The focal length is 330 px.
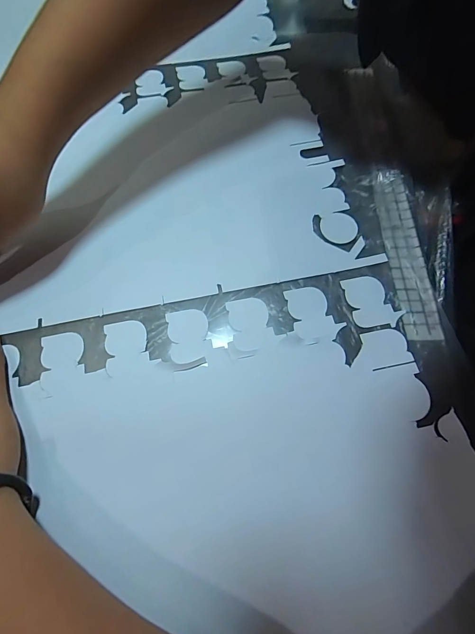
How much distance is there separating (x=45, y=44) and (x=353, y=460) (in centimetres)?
31.9

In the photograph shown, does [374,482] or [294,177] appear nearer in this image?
[374,482]

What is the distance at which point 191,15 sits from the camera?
22.1 centimetres

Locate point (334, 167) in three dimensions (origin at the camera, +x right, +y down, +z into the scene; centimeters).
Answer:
(9.2, -14.1, 31.1)

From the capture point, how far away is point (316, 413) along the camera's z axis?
0.23m

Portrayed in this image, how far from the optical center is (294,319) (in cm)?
25.2

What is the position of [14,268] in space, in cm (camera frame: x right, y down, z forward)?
(-18.3, -3.9, 27.0)

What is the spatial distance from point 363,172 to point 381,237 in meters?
0.07

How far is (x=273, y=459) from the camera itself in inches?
8.78

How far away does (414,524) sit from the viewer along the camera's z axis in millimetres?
203

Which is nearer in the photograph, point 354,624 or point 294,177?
point 354,624

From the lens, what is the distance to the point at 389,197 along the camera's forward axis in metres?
0.30

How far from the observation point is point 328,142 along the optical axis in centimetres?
32.3

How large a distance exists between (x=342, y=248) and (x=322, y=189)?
6.5 cm

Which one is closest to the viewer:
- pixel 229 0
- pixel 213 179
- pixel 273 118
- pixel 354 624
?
pixel 354 624

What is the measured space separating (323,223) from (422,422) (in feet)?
0.57

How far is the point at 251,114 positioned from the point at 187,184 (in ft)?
0.37

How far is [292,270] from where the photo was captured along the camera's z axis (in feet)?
0.88

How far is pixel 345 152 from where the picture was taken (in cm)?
31.6

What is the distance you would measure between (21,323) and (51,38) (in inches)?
7.36

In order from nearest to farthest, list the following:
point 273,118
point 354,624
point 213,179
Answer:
point 354,624 → point 213,179 → point 273,118

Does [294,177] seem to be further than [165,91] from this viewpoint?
No

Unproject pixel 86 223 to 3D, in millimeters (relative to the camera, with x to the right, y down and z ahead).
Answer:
(-133, -82, 291)
